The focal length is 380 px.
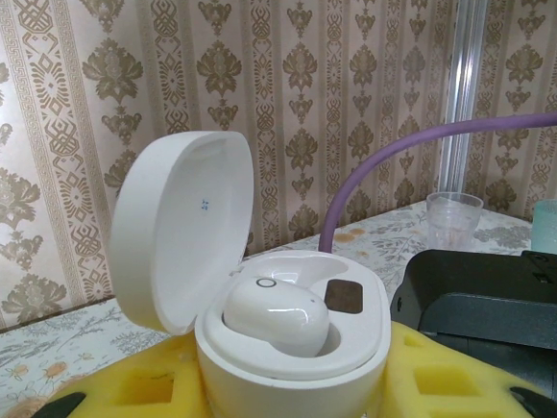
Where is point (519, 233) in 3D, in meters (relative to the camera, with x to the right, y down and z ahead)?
(0.443, 0.044, 0.670)

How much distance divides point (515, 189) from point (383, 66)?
0.391 metres

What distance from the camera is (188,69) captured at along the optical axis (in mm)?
511

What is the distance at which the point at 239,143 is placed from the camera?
9.6cm

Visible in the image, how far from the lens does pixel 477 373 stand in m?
0.064

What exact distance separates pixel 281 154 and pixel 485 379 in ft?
1.909

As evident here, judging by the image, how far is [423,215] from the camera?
2.507ft

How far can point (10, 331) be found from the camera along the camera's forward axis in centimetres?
46.0

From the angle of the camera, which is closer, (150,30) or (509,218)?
(150,30)

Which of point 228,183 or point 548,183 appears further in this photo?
point 548,183

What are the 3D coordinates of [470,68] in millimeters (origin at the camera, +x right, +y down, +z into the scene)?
(413, -302, 789)

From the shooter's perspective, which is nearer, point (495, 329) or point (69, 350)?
point (495, 329)

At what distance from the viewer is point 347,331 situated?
7.0cm

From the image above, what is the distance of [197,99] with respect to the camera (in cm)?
52.9

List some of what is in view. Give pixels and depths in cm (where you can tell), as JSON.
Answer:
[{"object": "clear cup", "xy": [454, 221]}, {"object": "purple cable", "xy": [407, 142]}, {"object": "charging case", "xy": [296, 356], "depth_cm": 6.6}, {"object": "patterned wall", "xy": [296, 76], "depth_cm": 60.6}]

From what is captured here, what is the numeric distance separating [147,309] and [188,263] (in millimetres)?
24

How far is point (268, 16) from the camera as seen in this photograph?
21.76 inches

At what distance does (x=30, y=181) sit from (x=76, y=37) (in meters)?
0.175
